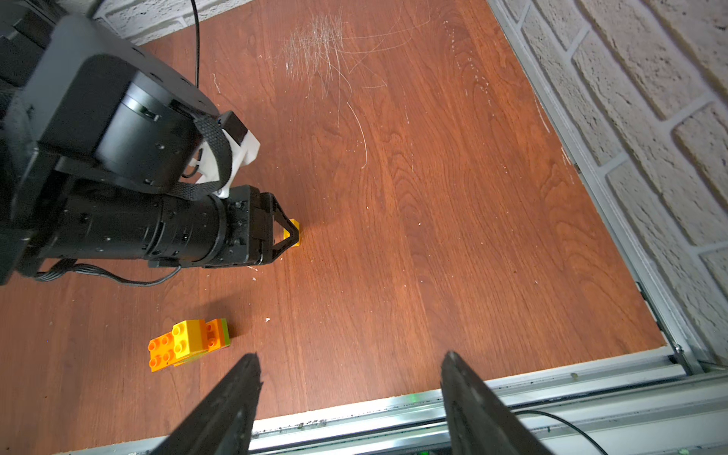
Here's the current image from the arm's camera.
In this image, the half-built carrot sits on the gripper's left.
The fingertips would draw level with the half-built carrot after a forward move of 12.8 centimetres.
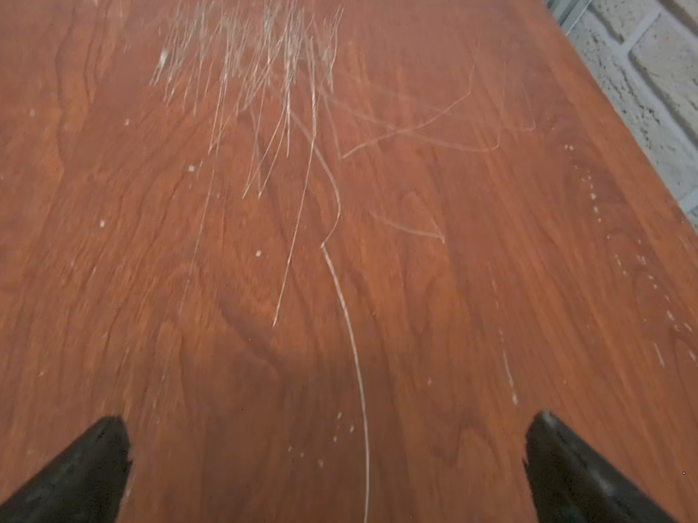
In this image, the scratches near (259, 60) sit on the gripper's left.
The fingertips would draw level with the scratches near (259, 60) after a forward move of 20.4 centimetres.
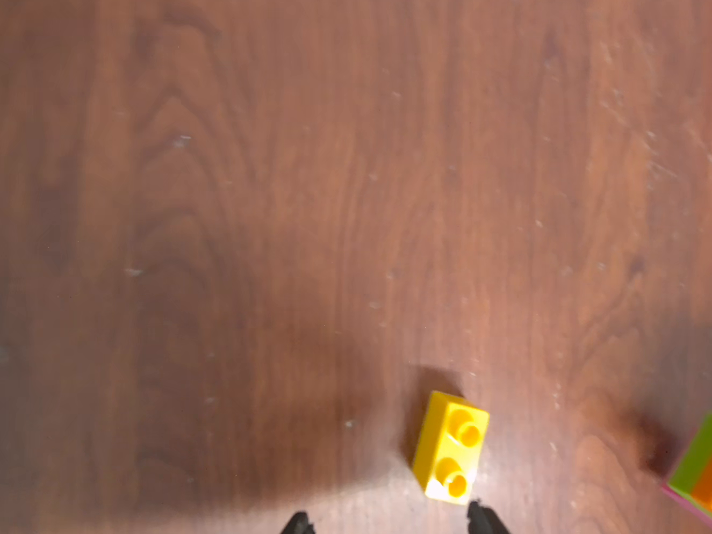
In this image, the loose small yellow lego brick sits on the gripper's right.
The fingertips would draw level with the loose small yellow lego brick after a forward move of 2.9 centimetres.
